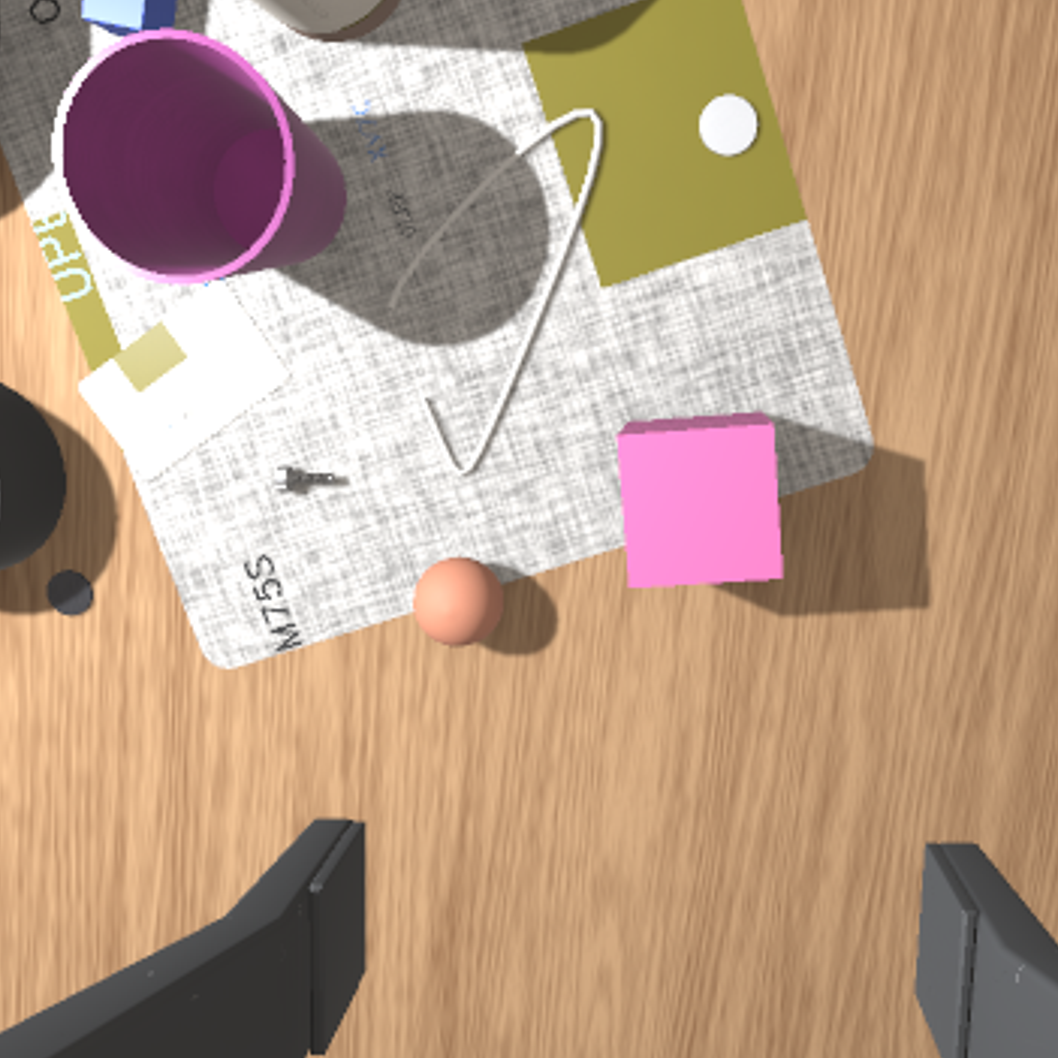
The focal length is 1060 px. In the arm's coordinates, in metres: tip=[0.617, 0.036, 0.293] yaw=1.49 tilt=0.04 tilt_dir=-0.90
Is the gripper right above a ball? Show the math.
Ball: at (459, 601)
Where the gripper would land: (675, 554)
Error right in the picture ≈ -0.091 m
Error up in the picture ≈ -0.030 m
Picture right, in the arm's axes = (cos(yaw), sin(yaw)) = (cos(1.49), sin(1.49)) = (0.081, 0.997)
Picture up, in the arm's axes = (-sin(yaw), cos(yaw)) = (-0.997, 0.081)
Move = error right × picture right + error up × picture up = -0.091 × (0.081, 0.997) + (-0.030) × (-0.997, 0.081) = (0.023, -0.093) m
Target = tip + move = (0.617, 0.036) + (0.023, -0.093) = (0.640, -0.057) m
Distance to move = √(0.023² + (-0.093)²) = 0.096 m
Lined up (within 0.02 m)? 0.096 ≥ 0.02, so no
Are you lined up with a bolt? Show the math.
Bolt: at (293, 477)
Where the gripper would land: (675, 554)
Error right in the picture ≈ -0.174 m
Error up in the picture ≈ 0.016 m
Picture right, in the arm's axes = (cos(yaw), sin(yaw)) = (cos(1.49), sin(1.49)) = (0.081, 0.997)
Picture up, in the arm's axes = (-sin(yaw), cos(yaw)) = (-0.997, 0.081)
Move = error right × picture right + error up × picture up = -0.174 × (0.081, 0.997) + 0.016 × (-0.997, 0.081) = (-0.030, -0.172) m
Target = tip + move = (0.617, 0.036) + (-0.030, -0.172) = (0.587, -0.136) m
Distance to move = √((-0.030)² + (-0.172)²) = 0.175 m
Lined up (within 0.02 m)? 0.175 ≥ 0.02, so no
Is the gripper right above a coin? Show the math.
Coin: at (727, 125)
Where the gripper would land: (675, 554)
Error right in the picture ≈ 0.015 m
Error up in the picture ≈ 0.174 m
Picture right, in the arm's axes = (cos(yaw), sin(yaw)) = (cos(1.49), sin(1.49)) = (0.081, 0.997)
Picture up, in the arm's axes = (-sin(yaw), cos(yaw)) = (-0.997, 0.081)
Move = error right × picture right + error up × picture up = 0.015 × (0.081, 0.997) + 0.174 × (-0.997, 0.081) = (-0.172, 0.029) m
Target = tip + move = (0.617, 0.036) + (-0.172, 0.029) = (0.445, 0.065) m
Distance to move = √((-0.172)² + 0.029²) = 0.174 m
Lined up (within 0.02 m)? 0.174 ≥ 0.02, so no
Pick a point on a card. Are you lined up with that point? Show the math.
Card: at (185, 381)
Where the gripper would land: (675, 554)
Error right in the picture ≈ -0.226 m
Error up in the picture ≈ 0.057 m
Picture right, in the arm's axes = (cos(yaw), sin(yaw)) = (cos(1.49), sin(1.49)) = (0.081, 0.997)
Picture up, in the arm's axes = (-sin(yaw), cos(yaw)) = (-0.997, 0.081)
Move = error right × picture right + error up × picture up = -0.226 × (0.081, 0.997) + 0.057 × (-0.997, 0.081) = (-0.075, -0.221) m
Target = tip + move = (0.617, 0.036) + (-0.075, -0.221) = (0.542, -0.185) m
Distance to move = √((-0.075)² + (-0.221)²) = 0.233 m
Lined up (within 0.02 m)? 0.233 ≥ 0.02, so no
